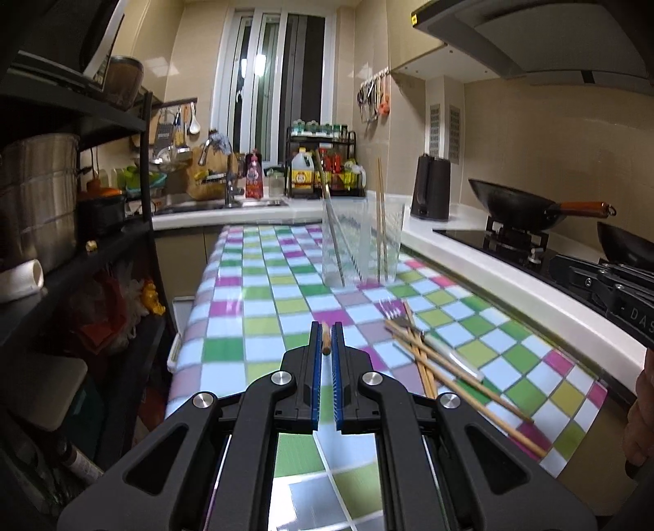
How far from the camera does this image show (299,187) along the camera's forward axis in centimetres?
131.0

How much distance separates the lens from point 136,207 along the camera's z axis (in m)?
0.978

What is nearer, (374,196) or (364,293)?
(364,293)

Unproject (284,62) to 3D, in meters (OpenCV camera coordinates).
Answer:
(-0.285, -1.339, 1.233)

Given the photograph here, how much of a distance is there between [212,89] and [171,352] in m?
1.428

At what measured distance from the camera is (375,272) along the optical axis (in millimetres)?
467

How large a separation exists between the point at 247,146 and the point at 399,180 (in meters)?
0.957

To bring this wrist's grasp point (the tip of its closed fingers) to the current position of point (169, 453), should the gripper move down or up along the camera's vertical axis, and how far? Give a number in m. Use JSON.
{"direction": "down", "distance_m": 0.017}

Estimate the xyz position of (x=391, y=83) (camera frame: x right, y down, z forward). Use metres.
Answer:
(0.308, -0.882, 0.956)

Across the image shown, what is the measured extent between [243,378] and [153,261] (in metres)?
0.838

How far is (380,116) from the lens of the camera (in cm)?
109.2

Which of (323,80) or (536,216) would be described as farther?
(323,80)

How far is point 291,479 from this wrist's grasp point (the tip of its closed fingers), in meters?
0.126

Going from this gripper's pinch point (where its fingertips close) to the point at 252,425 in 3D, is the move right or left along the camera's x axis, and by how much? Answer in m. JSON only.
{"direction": "left", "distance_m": 0.020}

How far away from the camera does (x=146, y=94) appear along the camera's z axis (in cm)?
56.2

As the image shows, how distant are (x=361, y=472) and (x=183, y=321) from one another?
1.028 meters

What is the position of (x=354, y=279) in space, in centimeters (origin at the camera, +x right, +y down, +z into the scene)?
(4.9, 2.4, 46.0)

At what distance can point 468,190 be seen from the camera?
1.075 m

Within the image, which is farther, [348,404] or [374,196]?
[374,196]

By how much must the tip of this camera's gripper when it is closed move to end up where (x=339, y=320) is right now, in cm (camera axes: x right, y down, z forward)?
(1.6, 4.3, 22.2)

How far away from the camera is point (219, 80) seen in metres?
1.151

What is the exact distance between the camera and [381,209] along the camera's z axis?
16.57 inches

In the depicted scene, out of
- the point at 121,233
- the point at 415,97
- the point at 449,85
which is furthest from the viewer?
the point at 415,97

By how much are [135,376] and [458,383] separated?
2.594ft

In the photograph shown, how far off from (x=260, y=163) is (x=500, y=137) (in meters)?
1.279

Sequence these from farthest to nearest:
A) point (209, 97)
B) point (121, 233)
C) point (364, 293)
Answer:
point (209, 97) > point (121, 233) > point (364, 293)

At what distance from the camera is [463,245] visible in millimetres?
570
